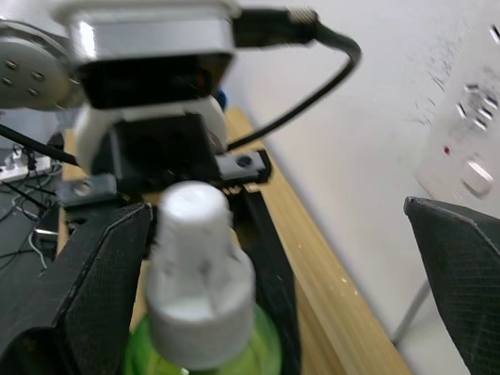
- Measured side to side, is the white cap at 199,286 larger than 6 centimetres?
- nope
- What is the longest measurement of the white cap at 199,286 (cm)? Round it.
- 5 centimetres
